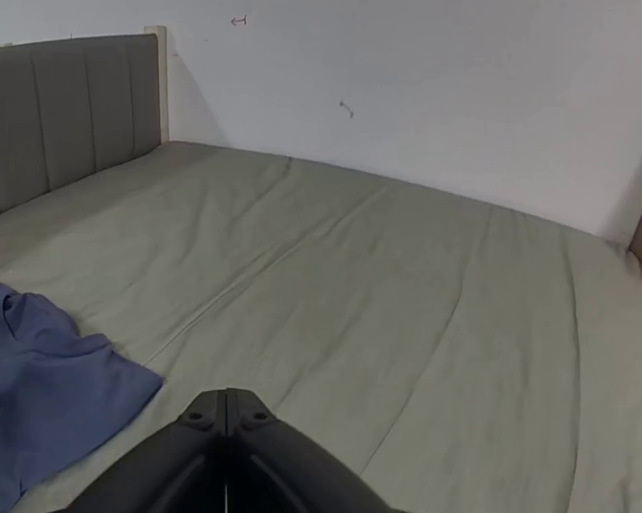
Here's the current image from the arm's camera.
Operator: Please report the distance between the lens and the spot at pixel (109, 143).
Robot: Approx. 88.8 cm.
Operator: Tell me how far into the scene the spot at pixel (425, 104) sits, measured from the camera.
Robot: Approx. 94.6 cm.
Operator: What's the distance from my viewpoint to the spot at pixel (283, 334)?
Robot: Approx. 46.4 cm.
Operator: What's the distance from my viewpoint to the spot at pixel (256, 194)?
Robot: Approx. 82.3 cm.
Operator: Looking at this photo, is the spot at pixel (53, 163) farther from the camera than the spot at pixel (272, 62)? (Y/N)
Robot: N.
